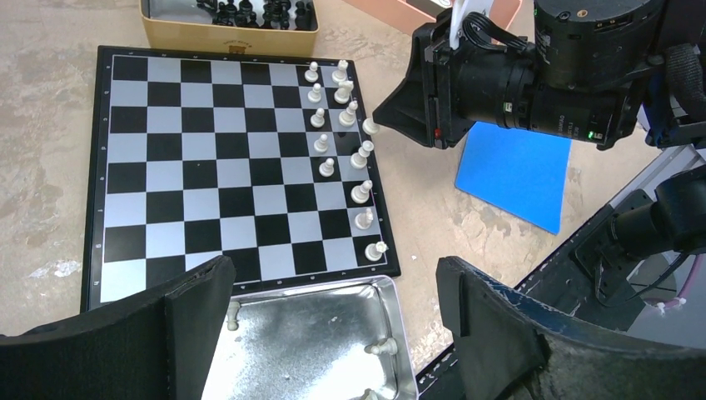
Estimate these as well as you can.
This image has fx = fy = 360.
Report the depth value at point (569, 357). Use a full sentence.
The range from the camera to point (569, 357) is 2.4 inches.
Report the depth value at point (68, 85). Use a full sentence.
The range from the camera to point (68, 85) is 14.3 inches.
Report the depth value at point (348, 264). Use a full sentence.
The range from the camera to point (348, 264) is 14.2 inches.
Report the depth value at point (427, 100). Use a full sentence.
The range from the camera to point (427, 100) is 11.3 inches.
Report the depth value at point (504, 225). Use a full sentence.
The range from the camera to point (504, 225) is 18.0 inches.
